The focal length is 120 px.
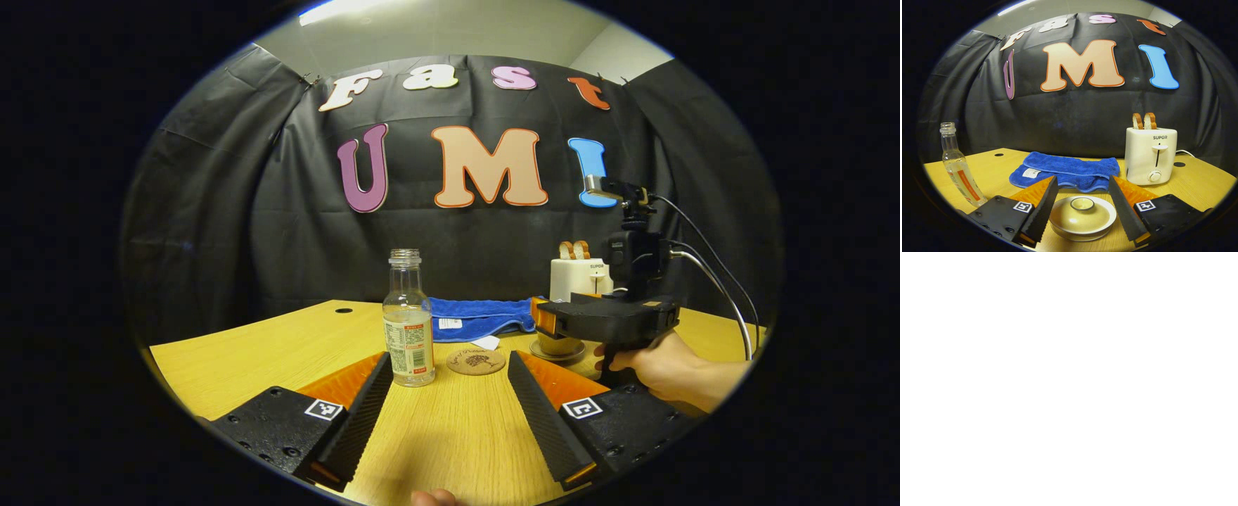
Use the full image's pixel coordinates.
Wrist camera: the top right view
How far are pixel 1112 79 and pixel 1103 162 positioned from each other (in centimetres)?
37.5

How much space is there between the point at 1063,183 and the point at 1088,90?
15.77 inches

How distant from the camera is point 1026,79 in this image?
0.523m

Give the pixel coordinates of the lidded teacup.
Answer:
(1082,218)

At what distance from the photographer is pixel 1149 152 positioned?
20.0cm

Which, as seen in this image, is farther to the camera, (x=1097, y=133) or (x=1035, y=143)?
(x=1035, y=143)

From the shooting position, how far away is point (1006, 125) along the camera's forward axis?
24.42 inches

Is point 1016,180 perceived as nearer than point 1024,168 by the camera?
Yes

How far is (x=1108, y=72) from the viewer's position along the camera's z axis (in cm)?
40.6

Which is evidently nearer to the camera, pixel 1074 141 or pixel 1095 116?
pixel 1095 116

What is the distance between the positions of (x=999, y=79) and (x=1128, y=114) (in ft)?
2.770

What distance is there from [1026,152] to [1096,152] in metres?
0.402

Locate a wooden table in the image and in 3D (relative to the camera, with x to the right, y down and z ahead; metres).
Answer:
(1000, 168), at (-0.302, 0.195, 0.372)

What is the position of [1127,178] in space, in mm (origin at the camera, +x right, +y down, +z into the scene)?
(157, 169, 248)

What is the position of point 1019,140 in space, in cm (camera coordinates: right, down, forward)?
(-29.9, 9.1, 60.4)

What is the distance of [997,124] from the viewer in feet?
2.125

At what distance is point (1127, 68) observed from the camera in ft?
1.249

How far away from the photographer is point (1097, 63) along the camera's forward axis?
410mm

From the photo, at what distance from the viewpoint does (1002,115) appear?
62.0 centimetres
